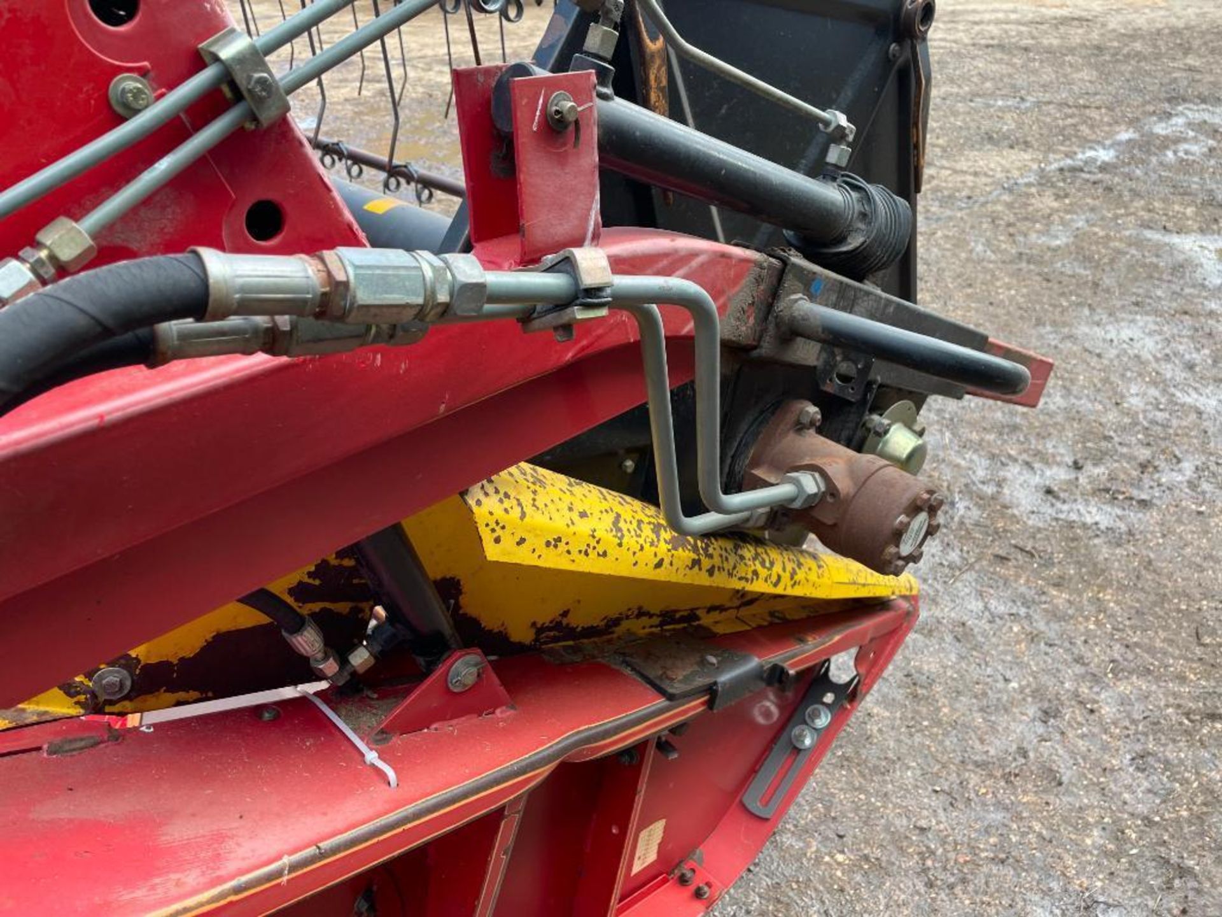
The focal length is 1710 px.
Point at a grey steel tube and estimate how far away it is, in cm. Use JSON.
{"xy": [905, 349], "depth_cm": 113.5}
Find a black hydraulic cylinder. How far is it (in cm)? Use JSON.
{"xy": [742, 181], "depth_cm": 109.9}
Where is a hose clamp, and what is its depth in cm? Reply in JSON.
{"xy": [247, 74], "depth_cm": 81.2}
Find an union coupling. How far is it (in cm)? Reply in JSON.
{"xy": [344, 285], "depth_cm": 75.0}
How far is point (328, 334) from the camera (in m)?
0.78
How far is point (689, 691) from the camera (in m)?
1.17
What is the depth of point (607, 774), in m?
1.23
